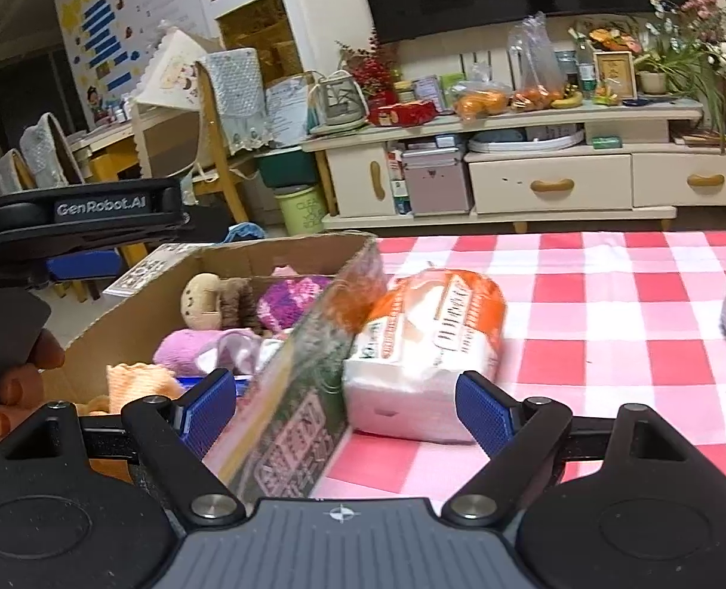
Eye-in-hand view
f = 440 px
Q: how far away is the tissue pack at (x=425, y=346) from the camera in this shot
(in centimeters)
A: 27
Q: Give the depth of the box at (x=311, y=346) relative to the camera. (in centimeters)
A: 27
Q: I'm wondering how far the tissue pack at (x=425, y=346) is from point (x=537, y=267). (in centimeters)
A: 24
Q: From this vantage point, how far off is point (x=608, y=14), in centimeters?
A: 110
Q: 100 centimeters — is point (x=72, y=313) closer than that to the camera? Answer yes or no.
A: No.
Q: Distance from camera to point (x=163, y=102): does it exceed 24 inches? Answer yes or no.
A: Yes.
